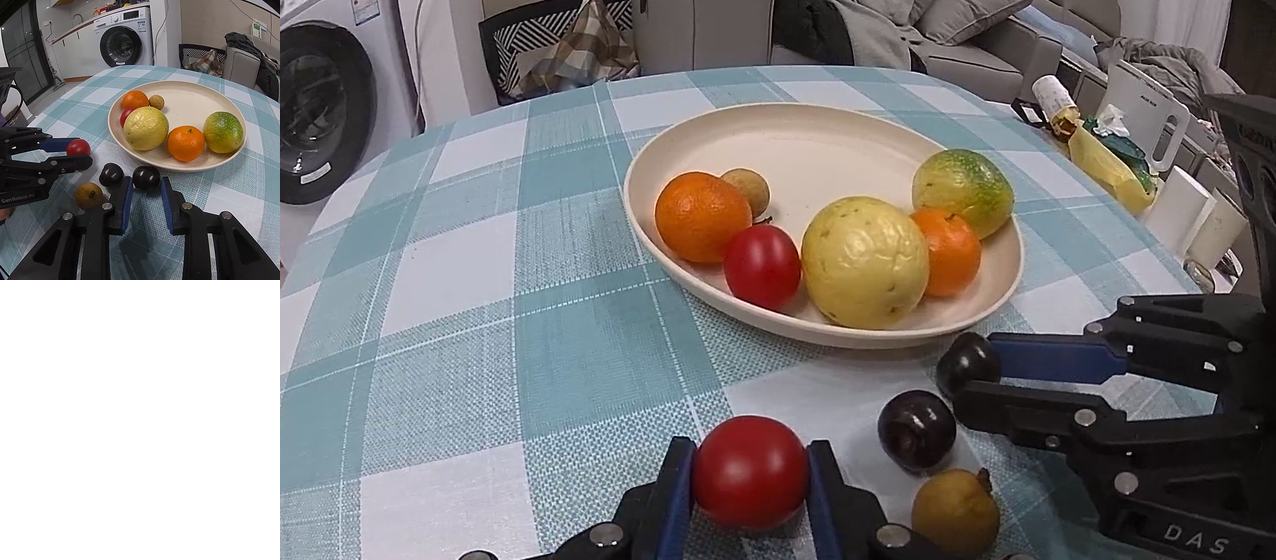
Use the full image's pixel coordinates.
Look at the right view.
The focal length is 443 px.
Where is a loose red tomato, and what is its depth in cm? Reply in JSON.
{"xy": [752, 481], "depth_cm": 10.2}
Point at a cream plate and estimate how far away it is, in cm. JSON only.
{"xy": [835, 139], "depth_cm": 26.2}
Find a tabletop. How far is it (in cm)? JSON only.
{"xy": [425, 347], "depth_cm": 15.4}
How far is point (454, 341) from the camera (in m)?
0.158
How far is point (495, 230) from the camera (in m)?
0.204
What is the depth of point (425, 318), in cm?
16.5
